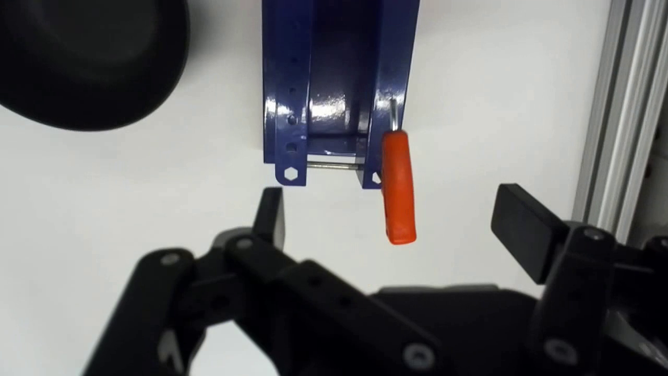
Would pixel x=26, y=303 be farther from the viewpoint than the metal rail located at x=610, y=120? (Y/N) Y
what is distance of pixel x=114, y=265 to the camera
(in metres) ~0.409 metres
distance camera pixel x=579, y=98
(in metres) ~0.335 metres
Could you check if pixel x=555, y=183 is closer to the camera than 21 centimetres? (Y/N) N
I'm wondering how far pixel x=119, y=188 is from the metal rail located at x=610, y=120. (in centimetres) ~45.4 centimetres
